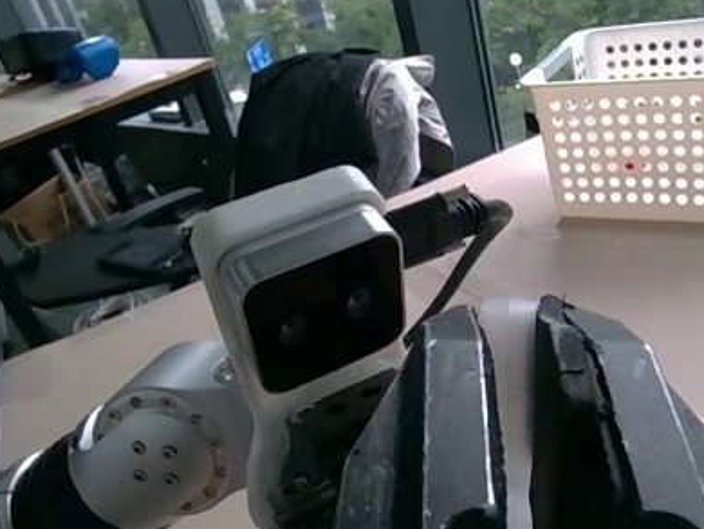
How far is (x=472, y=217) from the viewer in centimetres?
21.4

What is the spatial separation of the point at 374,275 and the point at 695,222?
50.2cm

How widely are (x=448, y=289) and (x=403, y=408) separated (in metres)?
0.205

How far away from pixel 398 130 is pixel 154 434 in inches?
36.64

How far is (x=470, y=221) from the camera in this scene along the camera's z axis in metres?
0.214

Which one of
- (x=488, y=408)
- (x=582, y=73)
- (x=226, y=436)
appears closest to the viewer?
(x=488, y=408)

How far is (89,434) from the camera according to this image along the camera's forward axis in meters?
0.284

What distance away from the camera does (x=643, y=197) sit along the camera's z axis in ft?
1.965

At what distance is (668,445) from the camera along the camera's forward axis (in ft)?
0.209

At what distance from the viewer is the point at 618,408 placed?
67 mm

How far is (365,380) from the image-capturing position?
197 mm

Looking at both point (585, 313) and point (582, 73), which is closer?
point (585, 313)

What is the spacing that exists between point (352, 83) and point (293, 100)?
125 mm

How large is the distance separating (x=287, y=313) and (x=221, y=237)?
22mm

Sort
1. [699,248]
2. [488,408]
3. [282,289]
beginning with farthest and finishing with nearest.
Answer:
[699,248] → [282,289] → [488,408]

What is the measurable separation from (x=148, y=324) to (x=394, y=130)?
1.910 feet

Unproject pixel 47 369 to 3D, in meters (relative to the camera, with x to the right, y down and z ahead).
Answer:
(-0.280, 0.098, 0.686)

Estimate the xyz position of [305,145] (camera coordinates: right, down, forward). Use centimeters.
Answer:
(-7.4, -19.9, 122.3)

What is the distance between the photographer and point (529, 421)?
8.6 cm

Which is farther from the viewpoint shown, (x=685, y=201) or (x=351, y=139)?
(x=351, y=139)

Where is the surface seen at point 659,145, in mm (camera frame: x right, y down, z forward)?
(255, -99, 570)

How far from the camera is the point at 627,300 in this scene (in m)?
0.513

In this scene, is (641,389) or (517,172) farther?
(517,172)
